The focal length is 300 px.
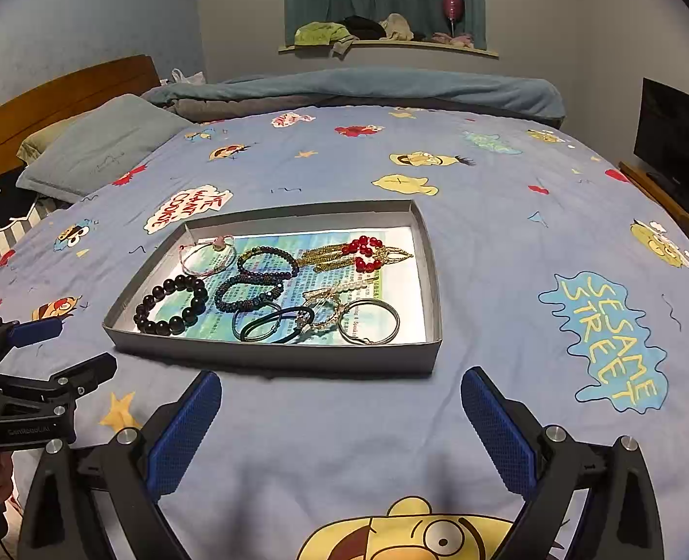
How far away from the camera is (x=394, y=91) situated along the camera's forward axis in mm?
962

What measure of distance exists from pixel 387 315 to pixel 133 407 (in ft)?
0.742

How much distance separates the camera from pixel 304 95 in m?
1.007

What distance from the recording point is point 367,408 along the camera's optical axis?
0.177m

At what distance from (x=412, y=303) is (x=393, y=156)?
391mm

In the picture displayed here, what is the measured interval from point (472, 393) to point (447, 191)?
36.1 centimetres

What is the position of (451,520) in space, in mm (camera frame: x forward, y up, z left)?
(119, -133, -61)

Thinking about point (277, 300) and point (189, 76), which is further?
point (189, 76)

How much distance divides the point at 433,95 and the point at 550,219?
0.843 meters

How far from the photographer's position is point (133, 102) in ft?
2.909

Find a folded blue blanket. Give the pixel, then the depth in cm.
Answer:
(366,89), 97.9 cm

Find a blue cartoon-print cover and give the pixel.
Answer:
[511, 243]

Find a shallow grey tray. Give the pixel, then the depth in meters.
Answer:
(273, 353), 0.191 meters

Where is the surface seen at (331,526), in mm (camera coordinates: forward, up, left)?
(125, -136, 6)

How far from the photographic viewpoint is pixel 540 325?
213mm

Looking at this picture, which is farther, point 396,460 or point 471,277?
point 471,277

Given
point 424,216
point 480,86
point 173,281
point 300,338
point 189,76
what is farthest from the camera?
point 189,76

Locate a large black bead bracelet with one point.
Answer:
(171, 305)

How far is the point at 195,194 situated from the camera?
0.486m

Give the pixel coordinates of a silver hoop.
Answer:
(371, 320)

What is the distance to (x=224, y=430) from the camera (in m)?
0.170

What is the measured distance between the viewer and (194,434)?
0.270 feet
